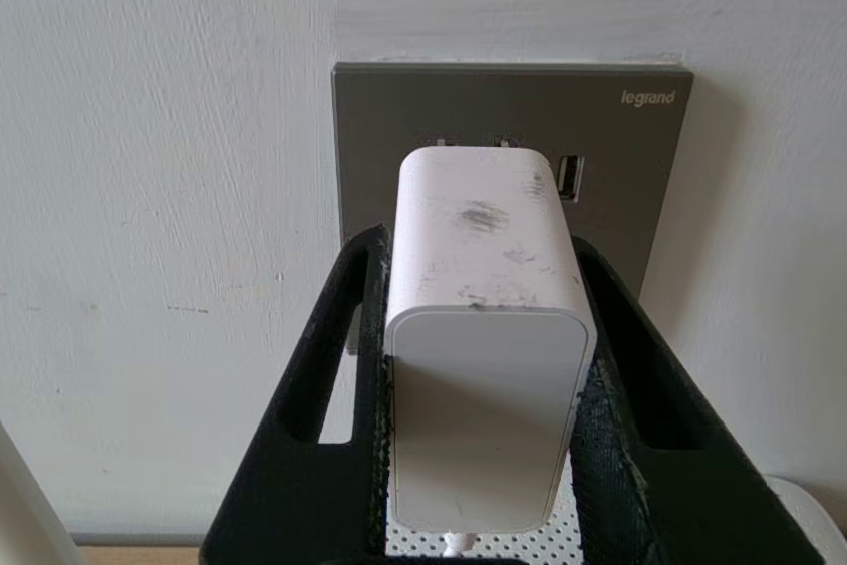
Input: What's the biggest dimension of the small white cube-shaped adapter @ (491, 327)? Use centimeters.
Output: 7.1 cm
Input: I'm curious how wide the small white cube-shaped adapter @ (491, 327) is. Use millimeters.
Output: 30 mm
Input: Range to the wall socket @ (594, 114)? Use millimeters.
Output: 157 mm
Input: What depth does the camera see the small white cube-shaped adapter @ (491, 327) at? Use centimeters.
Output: 9.1 cm
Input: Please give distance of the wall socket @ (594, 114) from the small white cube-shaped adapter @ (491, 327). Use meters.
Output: 0.087 m
